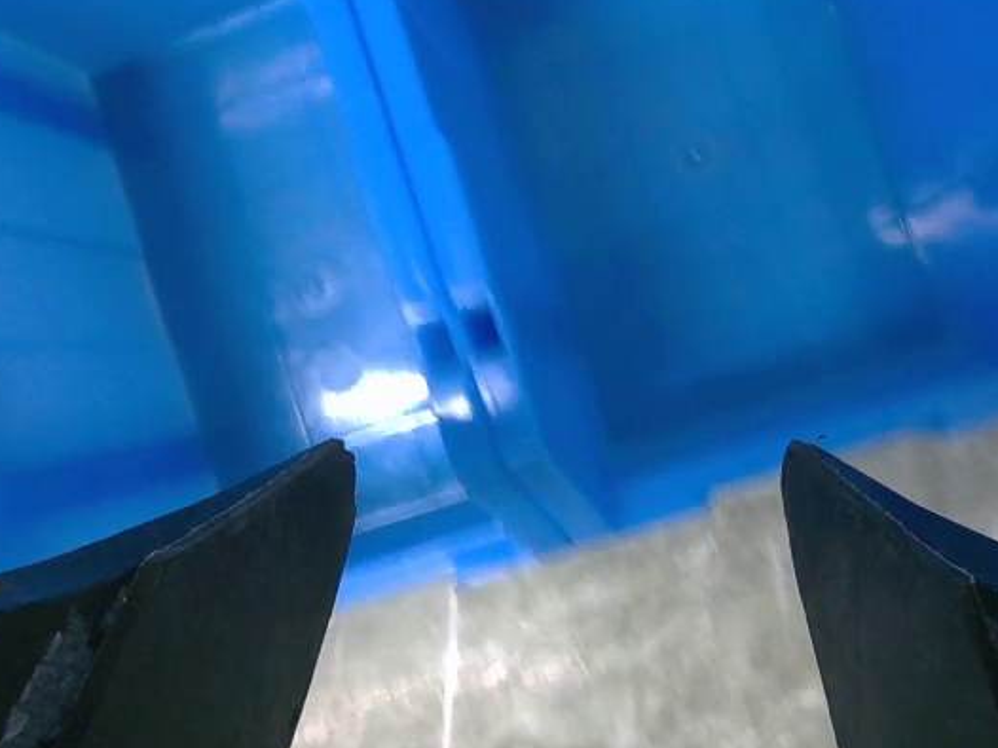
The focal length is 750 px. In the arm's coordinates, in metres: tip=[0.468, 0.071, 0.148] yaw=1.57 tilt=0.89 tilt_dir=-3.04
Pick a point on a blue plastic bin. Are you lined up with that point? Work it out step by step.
Blue plastic bin: at (568, 213)
Where the gripper would land if lowered vertically: (624, 420)
Error right in the picture ≈ -0.021 m
Error up in the picture ≈ 0.076 m
Picture right, in the arm's axes = (cos(yaw), sin(yaw)) = (cos(1.57), sin(1.57)) = (0.001, 1.000)
Picture up, in the arm's axes = (-sin(yaw), cos(yaw)) = (-1.000, 0.001)
Move = error right × picture right + error up × picture up = -0.021 × (0.001, 1.000) + 0.076 × (-1.000, 0.001) = (-0.076, -0.021) m
New position = tip + move = (0.468, 0.071) + (-0.076, -0.021) = (0.392, 0.050) m
Distance to move = √((-0.076)² + (-0.021)²) = 0.079 m
Lined up (within 0.02 m)? 0.079 ≥ 0.02, so no
